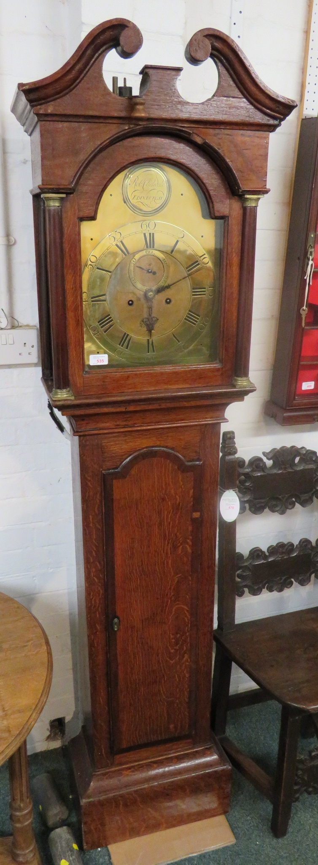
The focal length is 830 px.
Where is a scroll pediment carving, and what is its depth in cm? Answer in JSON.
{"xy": [154, 88], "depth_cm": 173.9}
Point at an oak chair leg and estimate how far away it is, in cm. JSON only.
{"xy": [286, 770], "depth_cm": 229.0}
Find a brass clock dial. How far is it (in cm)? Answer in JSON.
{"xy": [150, 294], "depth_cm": 188.8}
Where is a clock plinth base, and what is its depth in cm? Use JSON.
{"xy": [149, 790], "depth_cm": 231.4}
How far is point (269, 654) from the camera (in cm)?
242.2
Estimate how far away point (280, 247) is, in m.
2.366
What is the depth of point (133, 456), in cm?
201.6
